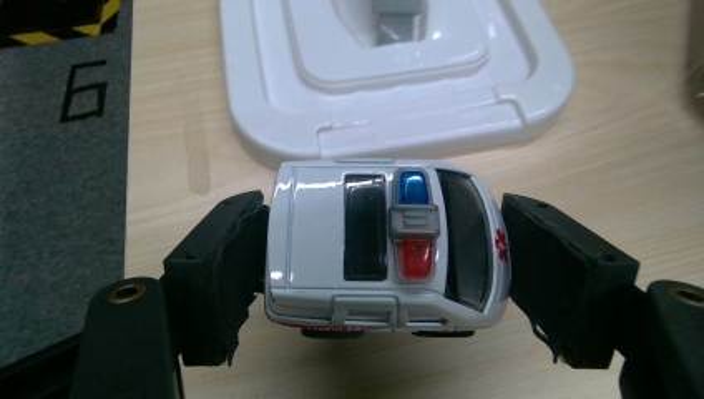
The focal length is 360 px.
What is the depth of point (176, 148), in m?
0.17
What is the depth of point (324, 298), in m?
0.08
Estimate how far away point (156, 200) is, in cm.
15.8
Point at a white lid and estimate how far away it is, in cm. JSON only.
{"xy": [460, 88], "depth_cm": 17.4}
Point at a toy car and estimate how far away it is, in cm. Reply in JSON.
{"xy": [387, 245], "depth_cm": 7.8}
